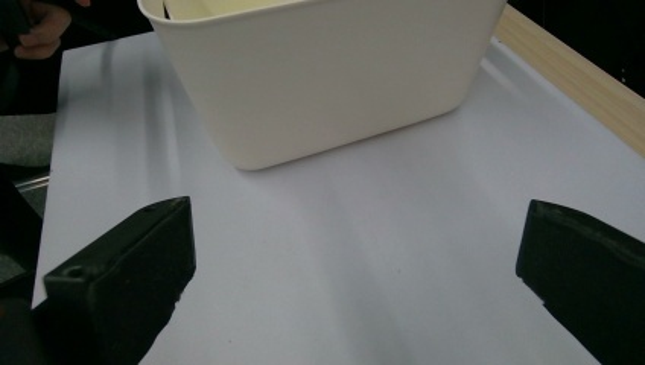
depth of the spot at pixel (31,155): 118.1 cm
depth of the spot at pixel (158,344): 22.2 cm
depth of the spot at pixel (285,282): 24.1 cm
